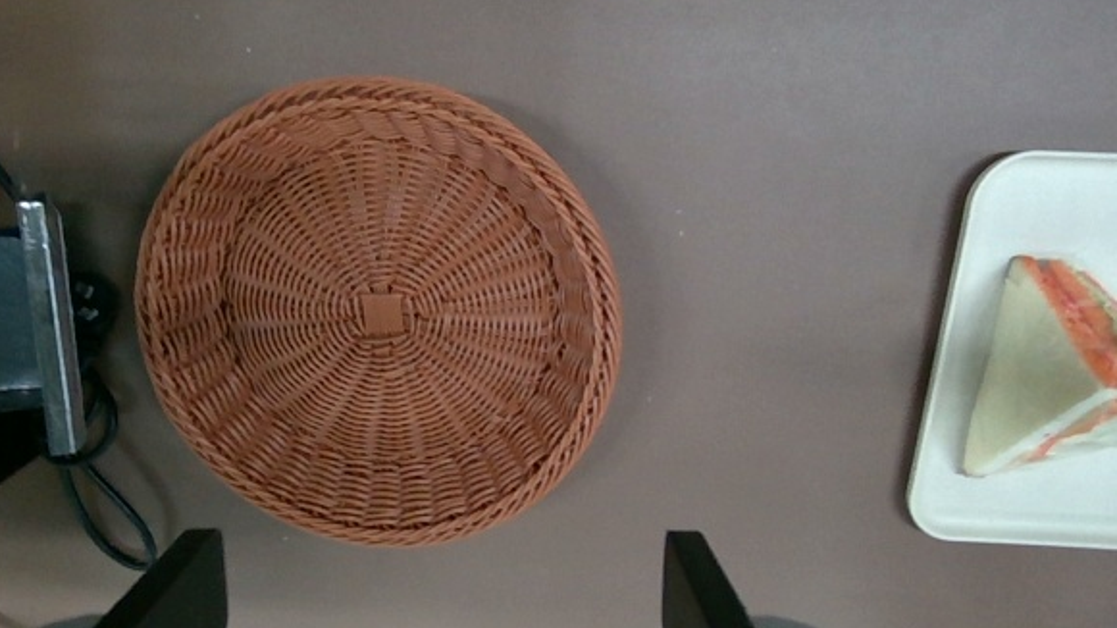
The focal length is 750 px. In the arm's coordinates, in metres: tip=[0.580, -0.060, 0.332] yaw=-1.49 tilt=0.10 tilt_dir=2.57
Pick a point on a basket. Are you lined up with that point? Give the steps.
Basket: at (378, 301)
Where the gripper would land: (514, 260)
Error right in the picture ≈ -0.088 m
Error up in the picture ≈ -0.027 m
Picture right, in the arm's axes = (cos(yaw), sin(yaw)) = (cos(-1.49), sin(-1.49)) = (0.081, -0.997)
Picture up, in the arm's axes = (-sin(yaw), cos(yaw)) = (0.997, 0.081)
Move = error right × picture right + error up × picture up = -0.088 × (0.081, -0.997) + (-0.027) × (0.997, 0.081) = (-0.034, 0.086) m
New position = tip + move = (0.580, -0.060) + (-0.034, 0.086) = (0.546, 0.026) m
Length of the move = √((-0.034)² + 0.086²) = 0.092 m
Lined up (within 0.02 m)? 0.092 ≥ 0.02, so no
